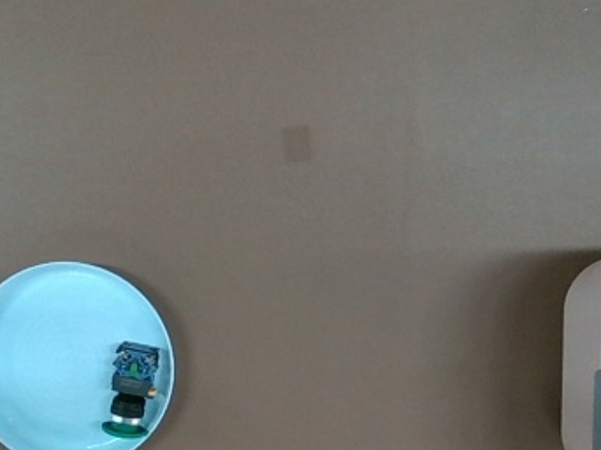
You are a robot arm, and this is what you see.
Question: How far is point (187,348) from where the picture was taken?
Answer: roughly 23.3 in

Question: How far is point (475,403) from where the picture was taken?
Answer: roughly 23.7 in

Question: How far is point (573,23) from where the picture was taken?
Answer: roughly 23.6 in

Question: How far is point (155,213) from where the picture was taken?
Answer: roughly 23.2 in

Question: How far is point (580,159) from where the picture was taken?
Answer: roughly 23.7 in

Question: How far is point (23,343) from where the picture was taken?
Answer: roughly 22.9 in

